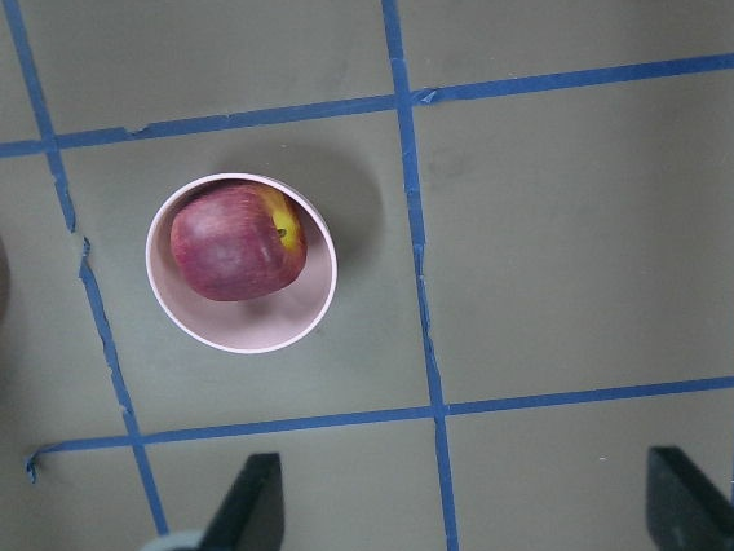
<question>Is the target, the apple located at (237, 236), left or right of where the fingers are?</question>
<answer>Left</answer>
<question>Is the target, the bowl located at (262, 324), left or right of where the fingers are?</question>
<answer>Left</answer>
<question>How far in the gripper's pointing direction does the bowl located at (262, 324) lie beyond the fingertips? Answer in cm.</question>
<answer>24.9 centimeters</answer>
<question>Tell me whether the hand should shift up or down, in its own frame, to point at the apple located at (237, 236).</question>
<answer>Up</answer>
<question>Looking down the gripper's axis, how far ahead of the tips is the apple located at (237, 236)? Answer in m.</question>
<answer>0.197 meters</answer>
